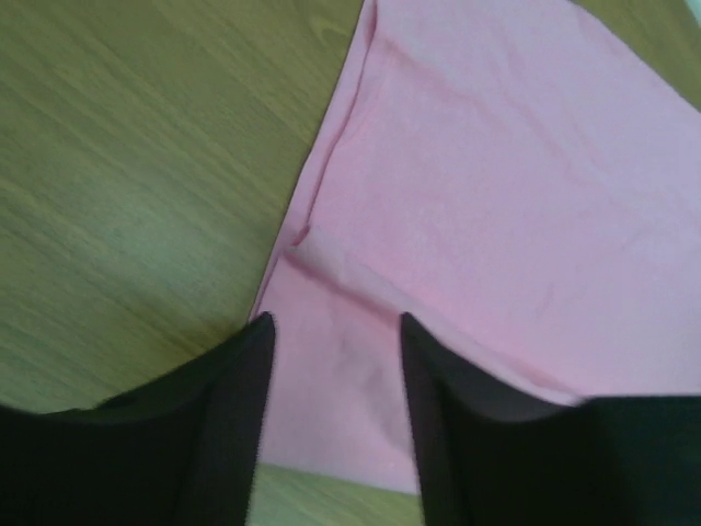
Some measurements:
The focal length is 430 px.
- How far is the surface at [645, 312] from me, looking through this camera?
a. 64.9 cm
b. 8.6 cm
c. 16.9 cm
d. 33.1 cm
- d.
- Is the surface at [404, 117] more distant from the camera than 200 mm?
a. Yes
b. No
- a.
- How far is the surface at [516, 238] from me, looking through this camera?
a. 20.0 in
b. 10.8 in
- b.
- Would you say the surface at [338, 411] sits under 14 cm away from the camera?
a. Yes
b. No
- b.
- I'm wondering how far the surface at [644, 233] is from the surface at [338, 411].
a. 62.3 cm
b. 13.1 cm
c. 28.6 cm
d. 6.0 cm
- c.
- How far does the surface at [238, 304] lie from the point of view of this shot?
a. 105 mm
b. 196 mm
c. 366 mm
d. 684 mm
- b.
